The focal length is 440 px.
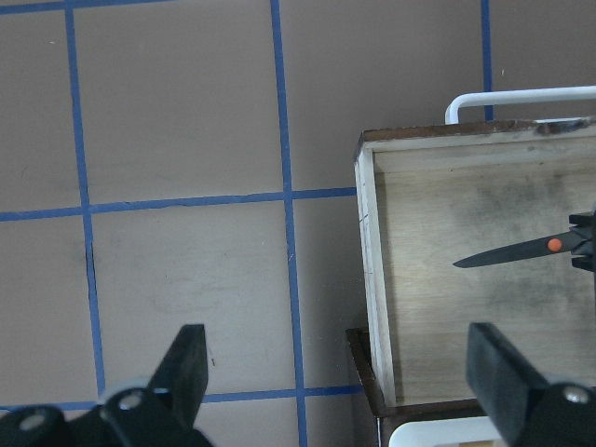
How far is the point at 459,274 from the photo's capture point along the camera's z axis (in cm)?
40.0

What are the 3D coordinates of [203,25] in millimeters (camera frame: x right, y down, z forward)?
(-118, -229, 506)

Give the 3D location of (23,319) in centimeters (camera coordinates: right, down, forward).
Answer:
(-33.9, 11.7, 52.2)

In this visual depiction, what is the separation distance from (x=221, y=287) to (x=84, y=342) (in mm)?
179

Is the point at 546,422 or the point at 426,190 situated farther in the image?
the point at 426,190

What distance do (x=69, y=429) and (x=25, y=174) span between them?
51.3cm

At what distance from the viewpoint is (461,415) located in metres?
0.30

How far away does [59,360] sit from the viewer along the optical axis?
525 millimetres

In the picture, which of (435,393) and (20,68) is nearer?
(435,393)

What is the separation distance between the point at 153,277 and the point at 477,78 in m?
0.45

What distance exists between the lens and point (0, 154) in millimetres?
514

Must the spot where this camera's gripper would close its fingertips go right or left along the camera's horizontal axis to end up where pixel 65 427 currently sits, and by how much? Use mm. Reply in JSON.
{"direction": "left", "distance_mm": 65}

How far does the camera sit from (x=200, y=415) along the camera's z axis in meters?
0.53

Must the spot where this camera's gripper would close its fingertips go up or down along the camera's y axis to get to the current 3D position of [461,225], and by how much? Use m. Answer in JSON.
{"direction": "up", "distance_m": 0.035}

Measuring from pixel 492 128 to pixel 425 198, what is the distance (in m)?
0.09

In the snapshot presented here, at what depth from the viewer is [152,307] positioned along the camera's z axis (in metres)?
0.52

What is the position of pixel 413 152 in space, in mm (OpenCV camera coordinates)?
(93, -60, 375)

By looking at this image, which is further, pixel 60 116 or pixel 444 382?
pixel 60 116

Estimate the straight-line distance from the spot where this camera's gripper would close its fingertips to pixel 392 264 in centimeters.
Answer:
25.3

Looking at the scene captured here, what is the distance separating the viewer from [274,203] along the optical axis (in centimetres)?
51.5

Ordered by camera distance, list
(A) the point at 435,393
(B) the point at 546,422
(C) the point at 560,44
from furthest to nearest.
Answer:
(C) the point at 560,44 > (A) the point at 435,393 > (B) the point at 546,422

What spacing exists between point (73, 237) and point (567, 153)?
537 mm

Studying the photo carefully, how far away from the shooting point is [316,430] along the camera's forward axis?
0.53 meters

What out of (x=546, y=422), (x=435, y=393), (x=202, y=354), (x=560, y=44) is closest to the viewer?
(x=546, y=422)

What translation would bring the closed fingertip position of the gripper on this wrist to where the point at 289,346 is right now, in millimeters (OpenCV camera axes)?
(-31, 111, 363)

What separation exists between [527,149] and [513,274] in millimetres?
113

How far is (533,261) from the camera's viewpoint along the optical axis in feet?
1.31
